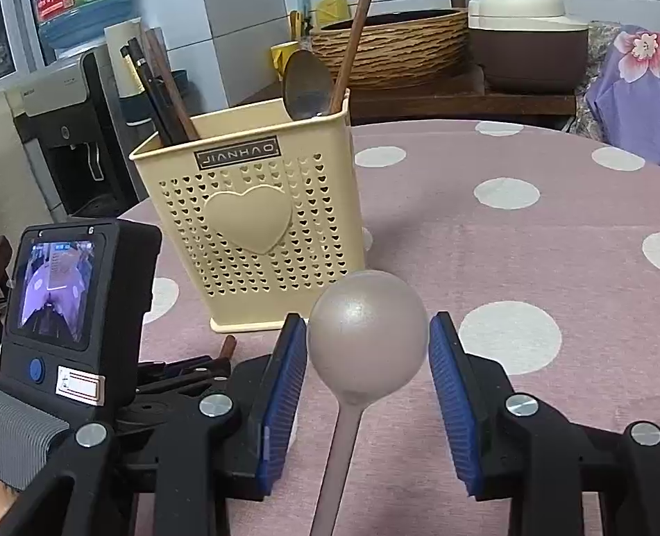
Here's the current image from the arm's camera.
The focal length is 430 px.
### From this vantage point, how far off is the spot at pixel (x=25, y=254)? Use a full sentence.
The distance from the camera to the spot at pixel (x=25, y=254) is 17 centimeters.

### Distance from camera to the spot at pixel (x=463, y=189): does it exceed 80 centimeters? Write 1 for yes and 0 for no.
0

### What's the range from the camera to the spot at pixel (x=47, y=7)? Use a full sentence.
Relative to the camera, the spot at pixel (x=47, y=7) sits at a depth of 70 centimeters.

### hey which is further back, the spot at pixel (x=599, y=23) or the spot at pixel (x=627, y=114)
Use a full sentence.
Measured from the camera, the farther of the spot at pixel (x=599, y=23) and the spot at pixel (x=627, y=114) is the spot at pixel (x=599, y=23).

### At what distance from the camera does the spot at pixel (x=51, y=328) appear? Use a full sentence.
The distance between the lens and the spot at pixel (x=51, y=328) is 15 centimeters.

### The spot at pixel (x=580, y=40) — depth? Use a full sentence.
The spot at pixel (x=580, y=40) appears at a camera distance of 58 centimeters.

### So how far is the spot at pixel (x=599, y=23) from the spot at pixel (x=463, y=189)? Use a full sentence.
The spot at pixel (x=599, y=23) and the spot at pixel (x=463, y=189) sit about 79 centimeters from each other.

